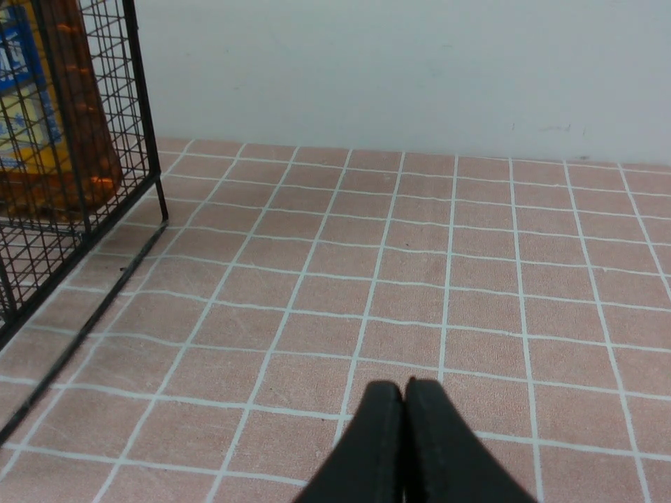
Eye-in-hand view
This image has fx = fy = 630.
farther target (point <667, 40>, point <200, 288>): Point <667, 40>.
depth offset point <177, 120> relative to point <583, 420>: 29.0 cm.
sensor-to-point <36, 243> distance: 45.9 cm.
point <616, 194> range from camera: 52.6 cm.
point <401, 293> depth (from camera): 42.0 cm.
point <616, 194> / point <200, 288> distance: 35.0 cm.
